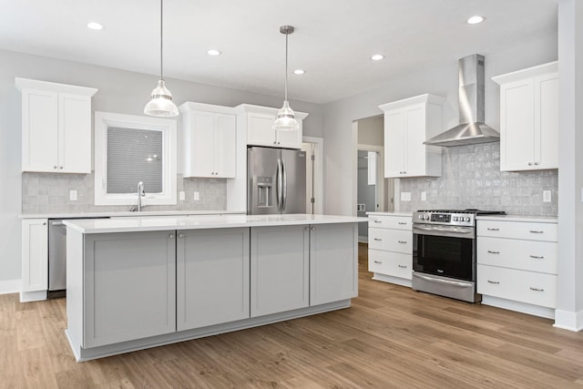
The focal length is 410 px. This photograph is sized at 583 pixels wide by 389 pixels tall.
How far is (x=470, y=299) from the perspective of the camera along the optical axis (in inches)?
159

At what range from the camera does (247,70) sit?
5.20 meters

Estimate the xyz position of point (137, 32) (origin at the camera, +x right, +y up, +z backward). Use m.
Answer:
(-1.51, 1.58, -3.97)

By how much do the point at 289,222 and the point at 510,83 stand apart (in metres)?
2.67

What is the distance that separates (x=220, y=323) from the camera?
3.10m

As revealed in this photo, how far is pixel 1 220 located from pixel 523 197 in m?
5.59

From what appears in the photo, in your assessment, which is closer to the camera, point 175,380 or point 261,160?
point 175,380

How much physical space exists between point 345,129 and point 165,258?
4.43 meters

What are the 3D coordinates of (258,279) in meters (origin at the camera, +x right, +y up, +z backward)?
(-0.26, -0.67, -3.22)

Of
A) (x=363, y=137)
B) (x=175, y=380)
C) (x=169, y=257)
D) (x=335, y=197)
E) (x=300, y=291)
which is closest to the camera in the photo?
(x=175, y=380)

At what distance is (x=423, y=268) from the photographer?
14.7 ft

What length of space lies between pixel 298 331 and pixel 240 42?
293 cm

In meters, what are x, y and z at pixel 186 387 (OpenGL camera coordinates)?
(-0.58, -1.07, -2.25)

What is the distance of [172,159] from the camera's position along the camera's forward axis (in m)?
5.51

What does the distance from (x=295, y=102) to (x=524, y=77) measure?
363 cm

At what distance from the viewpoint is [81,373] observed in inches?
95.7

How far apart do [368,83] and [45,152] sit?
415 cm

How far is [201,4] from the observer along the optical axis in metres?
3.41

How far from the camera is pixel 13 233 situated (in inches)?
178

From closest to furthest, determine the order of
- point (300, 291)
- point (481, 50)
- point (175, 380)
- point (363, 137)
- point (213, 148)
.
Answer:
1. point (175, 380)
2. point (300, 291)
3. point (481, 50)
4. point (213, 148)
5. point (363, 137)

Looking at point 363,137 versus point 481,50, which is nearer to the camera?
point 481,50

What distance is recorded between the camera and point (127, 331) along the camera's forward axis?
268 centimetres

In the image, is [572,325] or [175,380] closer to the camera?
[175,380]
